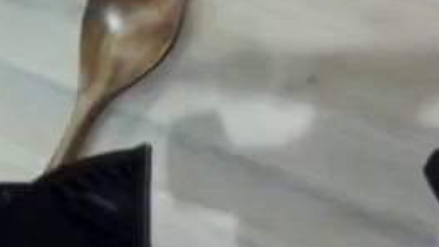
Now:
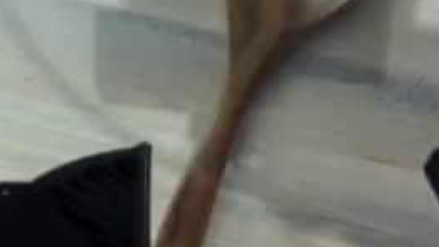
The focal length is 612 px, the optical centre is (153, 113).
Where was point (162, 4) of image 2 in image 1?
[50, 69]
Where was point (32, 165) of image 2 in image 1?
out of view
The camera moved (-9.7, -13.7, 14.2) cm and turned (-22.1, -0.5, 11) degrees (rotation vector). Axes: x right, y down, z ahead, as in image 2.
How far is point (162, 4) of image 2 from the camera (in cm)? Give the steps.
Match in image 1: (50, 69)
Lens distortion: small
Without the rotation = (50, 69) rotated by (22.1, 0.5, -11) degrees = (14, -163)
Parallax in y = -163 − 4 = -167 px
Pixels from centre = -163 − 113 = -276 px
Depth = (focal length × move down − pixels from centre × move ahead) / parallax = (612 × (-13.7) − (-276) × 14.2) / (-167) = (-8384.4 − (-3919.2)) / (-167) = -4465.2 / (-167) = 26.7 cm
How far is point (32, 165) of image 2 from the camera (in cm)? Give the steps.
Match in image 1: out of view, so can't triangulate
Depth by eye ≈ 32.1 cm
